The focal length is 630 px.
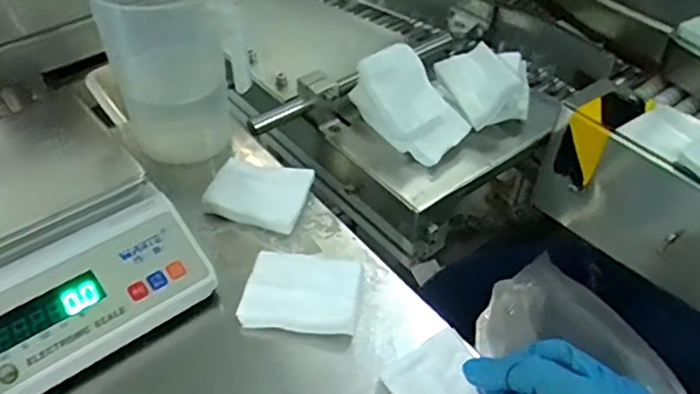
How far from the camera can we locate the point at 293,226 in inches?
22.63

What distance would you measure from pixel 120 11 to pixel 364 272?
29.4 centimetres

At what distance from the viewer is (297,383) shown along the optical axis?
0.48m

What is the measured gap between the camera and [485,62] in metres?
0.70

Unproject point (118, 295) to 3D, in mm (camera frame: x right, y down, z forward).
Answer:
(-175, 74, 480)

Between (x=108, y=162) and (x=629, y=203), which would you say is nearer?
(x=108, y=162)

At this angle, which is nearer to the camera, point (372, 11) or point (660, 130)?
point (660, 130)

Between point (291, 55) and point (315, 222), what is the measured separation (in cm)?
29.5

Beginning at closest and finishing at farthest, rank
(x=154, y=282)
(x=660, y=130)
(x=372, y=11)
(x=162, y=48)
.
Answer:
(x=154, y=282) → (x=162, y=48) → (x=660, y=130) → (x=372, y=11)

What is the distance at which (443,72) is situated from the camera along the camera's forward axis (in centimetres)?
70.7

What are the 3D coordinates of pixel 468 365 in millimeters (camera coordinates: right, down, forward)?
(78, 111, 407)

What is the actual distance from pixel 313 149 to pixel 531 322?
1.230 ft

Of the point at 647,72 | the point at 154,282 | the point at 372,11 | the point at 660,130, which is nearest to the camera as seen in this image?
the point at 154,282

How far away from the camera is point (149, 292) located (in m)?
0.49

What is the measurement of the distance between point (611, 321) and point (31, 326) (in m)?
0.66

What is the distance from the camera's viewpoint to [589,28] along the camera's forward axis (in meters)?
0.83

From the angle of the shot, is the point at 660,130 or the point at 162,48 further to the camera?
the point at 660,130

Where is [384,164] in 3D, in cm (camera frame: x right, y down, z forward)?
(3.7, -3.5, 67.9)

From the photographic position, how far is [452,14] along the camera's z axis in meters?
0.80

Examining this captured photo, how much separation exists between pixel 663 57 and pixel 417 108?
334 millimetres

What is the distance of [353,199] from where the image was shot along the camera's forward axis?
2.354 feet

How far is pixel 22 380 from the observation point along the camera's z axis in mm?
439

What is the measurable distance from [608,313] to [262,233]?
19.55 inches
